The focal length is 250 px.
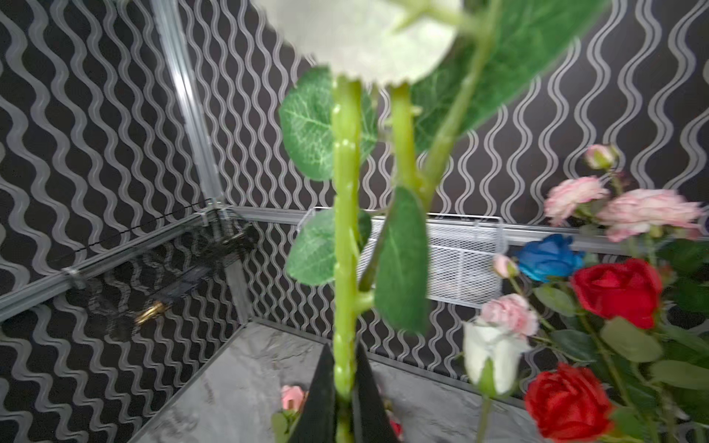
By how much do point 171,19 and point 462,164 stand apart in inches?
30.88

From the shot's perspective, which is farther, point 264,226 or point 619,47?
point 264,226

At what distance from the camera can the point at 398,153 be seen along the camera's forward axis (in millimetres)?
66

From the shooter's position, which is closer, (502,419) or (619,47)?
(619,47)

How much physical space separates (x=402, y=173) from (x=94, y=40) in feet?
2.526

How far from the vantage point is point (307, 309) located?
2.670 ft

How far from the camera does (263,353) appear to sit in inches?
29.71

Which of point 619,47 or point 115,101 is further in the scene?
point 115,101

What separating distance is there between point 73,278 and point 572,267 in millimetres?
810

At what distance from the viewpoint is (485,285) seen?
1.327ft

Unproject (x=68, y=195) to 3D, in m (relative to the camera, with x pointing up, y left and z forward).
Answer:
(0.036, 0.545, 0.493)

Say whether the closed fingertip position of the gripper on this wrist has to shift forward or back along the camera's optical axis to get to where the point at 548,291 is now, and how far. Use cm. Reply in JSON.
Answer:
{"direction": "forward", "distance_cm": 20.3}

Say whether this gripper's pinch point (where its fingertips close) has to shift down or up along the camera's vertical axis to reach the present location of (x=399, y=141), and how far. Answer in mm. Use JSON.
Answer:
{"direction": "up", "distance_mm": 68}

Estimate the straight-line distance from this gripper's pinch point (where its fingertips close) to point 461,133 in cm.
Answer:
8.4

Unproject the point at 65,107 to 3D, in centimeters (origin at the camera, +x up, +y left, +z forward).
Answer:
(19.7, 53.9, 48.3)

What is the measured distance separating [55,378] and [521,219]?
96.2 cm

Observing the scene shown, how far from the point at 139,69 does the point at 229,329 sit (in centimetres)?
77.5

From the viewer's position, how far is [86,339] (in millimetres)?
530

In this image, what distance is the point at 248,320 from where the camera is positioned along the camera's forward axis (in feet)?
3.016

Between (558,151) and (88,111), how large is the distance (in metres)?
0.905

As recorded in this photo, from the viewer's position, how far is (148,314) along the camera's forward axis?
51.7 cm

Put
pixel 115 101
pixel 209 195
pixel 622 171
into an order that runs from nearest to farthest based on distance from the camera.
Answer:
pixel 622 171
pixel 115 101
pixel 209 195

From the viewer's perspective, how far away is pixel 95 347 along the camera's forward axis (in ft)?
1.790

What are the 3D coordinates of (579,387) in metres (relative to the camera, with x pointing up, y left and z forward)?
(-0.165, -0.244, 0.253)

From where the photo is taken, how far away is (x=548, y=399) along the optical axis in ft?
0.867

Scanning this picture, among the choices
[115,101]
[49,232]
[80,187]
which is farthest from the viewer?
[115,101]

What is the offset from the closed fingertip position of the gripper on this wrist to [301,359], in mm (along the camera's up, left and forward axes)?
(-345, 117, 629)
